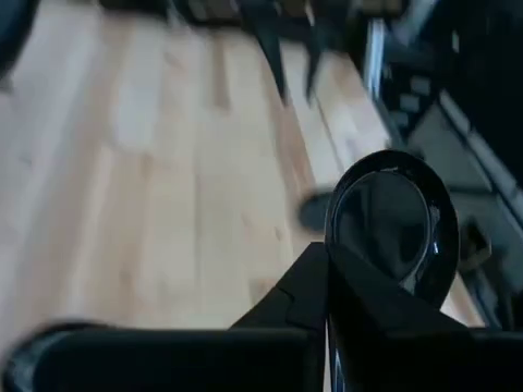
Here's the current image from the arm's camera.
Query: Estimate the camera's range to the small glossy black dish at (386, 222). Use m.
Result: 0.123 m, roughly.
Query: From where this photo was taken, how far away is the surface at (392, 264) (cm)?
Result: Depth: 12.0 cm.
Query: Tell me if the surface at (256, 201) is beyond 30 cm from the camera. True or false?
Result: True.
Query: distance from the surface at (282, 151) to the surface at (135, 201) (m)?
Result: It's about 0.179 m.
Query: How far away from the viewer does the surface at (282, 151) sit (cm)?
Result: Roughly 42.7 cm from the viewpoint.
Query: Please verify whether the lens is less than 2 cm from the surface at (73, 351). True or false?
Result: False.
